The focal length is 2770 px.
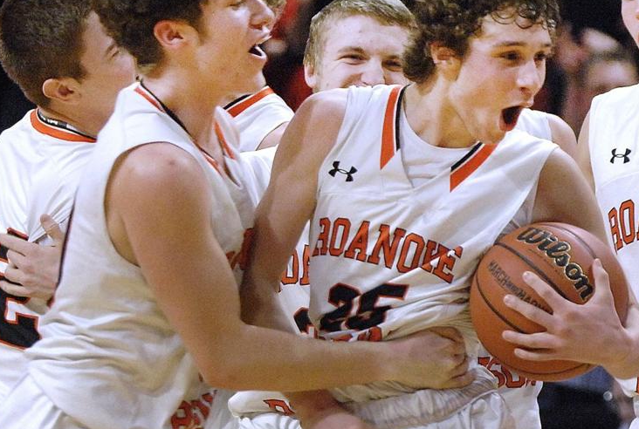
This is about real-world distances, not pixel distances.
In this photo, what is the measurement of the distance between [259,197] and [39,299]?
141 centimetres

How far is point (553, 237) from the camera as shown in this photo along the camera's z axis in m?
6.67

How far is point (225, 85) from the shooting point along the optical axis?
683cm

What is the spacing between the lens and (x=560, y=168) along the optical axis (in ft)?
23.4

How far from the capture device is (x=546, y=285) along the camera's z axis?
6.48 metres

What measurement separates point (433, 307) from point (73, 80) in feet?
8.12

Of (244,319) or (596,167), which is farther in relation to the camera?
(596,167)

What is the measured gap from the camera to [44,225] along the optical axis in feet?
28.0

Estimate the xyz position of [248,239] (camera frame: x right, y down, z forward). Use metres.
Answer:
(-0.18, 0.06, 6.92)

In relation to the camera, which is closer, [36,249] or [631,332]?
[631,332]

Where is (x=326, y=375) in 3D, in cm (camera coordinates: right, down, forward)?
(2, 38, 648)

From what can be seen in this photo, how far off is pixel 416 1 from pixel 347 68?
8.54 feet

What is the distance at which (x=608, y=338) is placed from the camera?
6.49 meters

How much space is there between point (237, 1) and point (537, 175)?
92 centimetres

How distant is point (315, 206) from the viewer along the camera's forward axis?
23.4 ft

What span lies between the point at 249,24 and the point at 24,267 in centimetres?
184

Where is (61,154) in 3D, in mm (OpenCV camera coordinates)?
(-815, -189, 8774)

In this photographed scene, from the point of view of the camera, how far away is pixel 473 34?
22.6 feet

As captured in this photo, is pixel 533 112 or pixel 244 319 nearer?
pixel 244 319

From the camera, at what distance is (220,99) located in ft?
22.8

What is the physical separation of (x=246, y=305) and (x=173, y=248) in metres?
0.56
